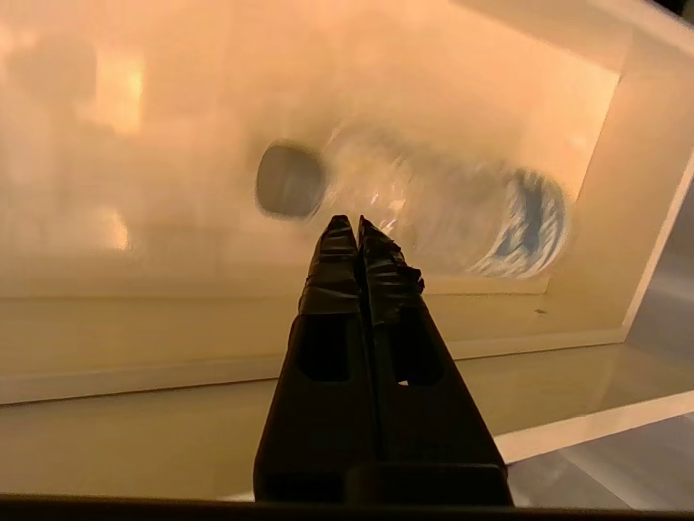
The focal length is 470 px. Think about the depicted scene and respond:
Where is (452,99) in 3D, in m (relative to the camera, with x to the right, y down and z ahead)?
(0.064, -0.100, 0.293)

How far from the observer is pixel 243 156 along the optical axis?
23.5 centimetres

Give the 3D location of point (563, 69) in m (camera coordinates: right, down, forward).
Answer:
(0.149, -0.132, 0.331)

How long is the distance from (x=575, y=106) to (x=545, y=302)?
0.490 feet

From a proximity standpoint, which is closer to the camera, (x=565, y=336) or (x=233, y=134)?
(x=233, y=134)

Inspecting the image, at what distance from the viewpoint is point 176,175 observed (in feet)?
0.722

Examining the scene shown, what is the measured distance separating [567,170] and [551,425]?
225 millimetres

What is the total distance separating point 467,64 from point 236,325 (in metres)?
0.209

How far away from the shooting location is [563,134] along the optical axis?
353 mm

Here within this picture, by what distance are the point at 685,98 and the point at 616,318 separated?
15.7cm

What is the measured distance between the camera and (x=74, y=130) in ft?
0.624

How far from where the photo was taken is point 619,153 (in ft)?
1.179

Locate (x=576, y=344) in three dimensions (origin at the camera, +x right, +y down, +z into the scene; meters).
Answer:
(0.155, 0.057, 0.326)

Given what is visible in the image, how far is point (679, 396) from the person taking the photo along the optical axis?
0.280m

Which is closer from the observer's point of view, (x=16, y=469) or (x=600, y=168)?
(x=16, y=469)

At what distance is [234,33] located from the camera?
0.214 meters

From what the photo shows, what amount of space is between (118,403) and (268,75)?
6.50 inches

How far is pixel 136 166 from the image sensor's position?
209 millimetres

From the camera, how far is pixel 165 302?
9.02 inches

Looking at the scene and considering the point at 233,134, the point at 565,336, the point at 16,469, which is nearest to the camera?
the point at 16,469

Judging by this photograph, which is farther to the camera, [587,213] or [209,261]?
[587,213]

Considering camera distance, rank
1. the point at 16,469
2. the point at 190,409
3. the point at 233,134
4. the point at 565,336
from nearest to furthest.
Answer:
the point at 16,469, the point at 190,409, the point at 233,134, the point at 565,336

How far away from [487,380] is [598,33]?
8.66 inches
